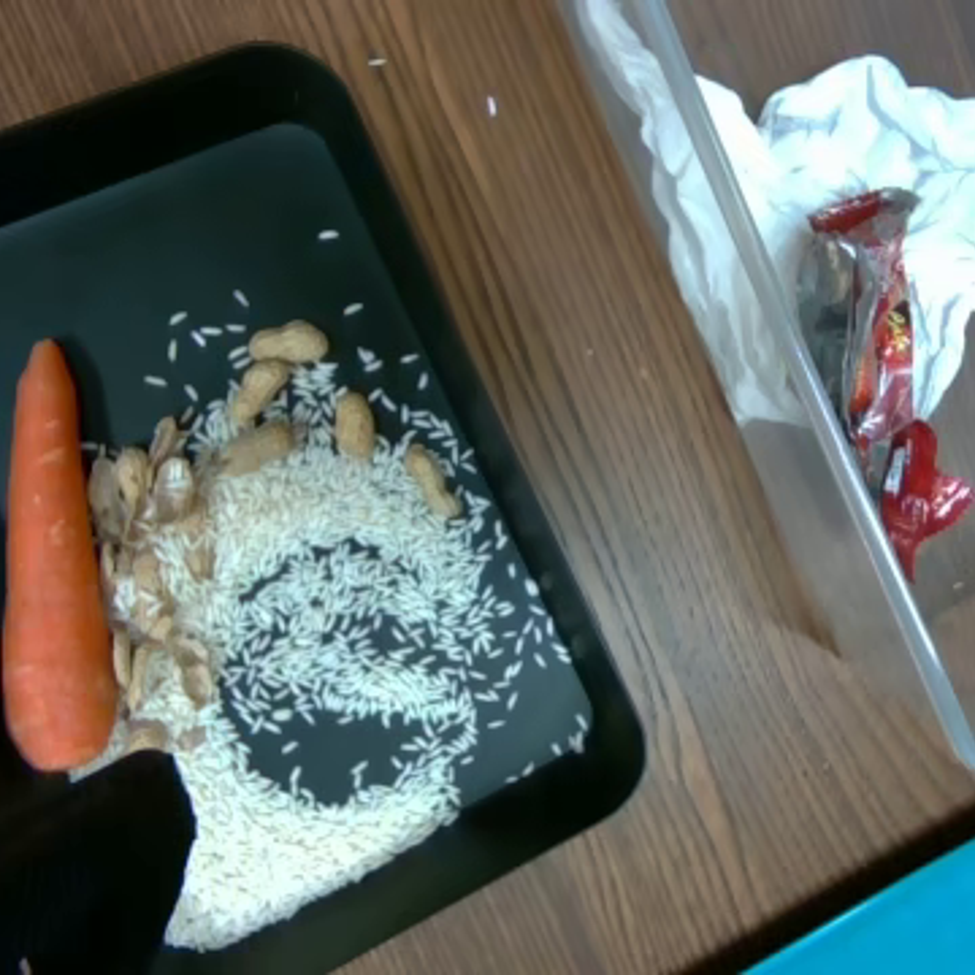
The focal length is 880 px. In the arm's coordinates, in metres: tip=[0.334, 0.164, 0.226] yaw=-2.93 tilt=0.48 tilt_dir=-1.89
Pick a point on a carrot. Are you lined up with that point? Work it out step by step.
Carrot: pixel (60, 691)
Spot straight below the gripper: (444, 554)
Offset right in the picture ~ -0.119 m
Offset up in the picture ~ -0.038 m
Picture right, in the arm's axes = (cos(yaw), sin(yaw)) = (cos(-2.93), sin(-2.93)) = (-0.978, -0.210)
Picture up, in the arm's axes = (-sin(yaw), cos(yaw)) = (0.210, -0.978)
Move = offset right * picture right + offset up * picture up = -0.119 * (-0.978, -0.210) + (-0.038) * (0.210, -0.978) = (0.108, 0.062) m
Target = tip + move = (0.334, 0.164) + (0.108, 0.062) = (0.442, 0.226) m
Distance to move = sqrt(0.108**2 + 0.062**2) = 0.125 m
Lined up (within 0.02 m)? 0.125 >= 0.02, so no
